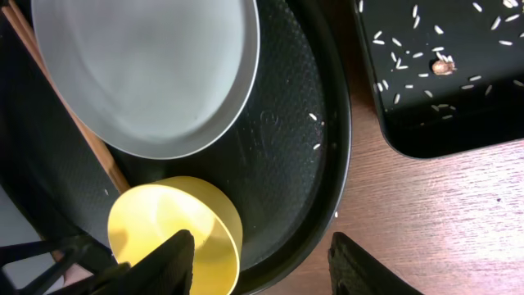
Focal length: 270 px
fingertip plane to the shallow black tray at (x=485, y=124): 8.7 cm
wrist frame vert delta from the gripper's centerline to the shallow black tray at (x=485, y=124): up: 1.5 cm
the shallow black tray at (x=485, y=124) left-right relation to gripper: right
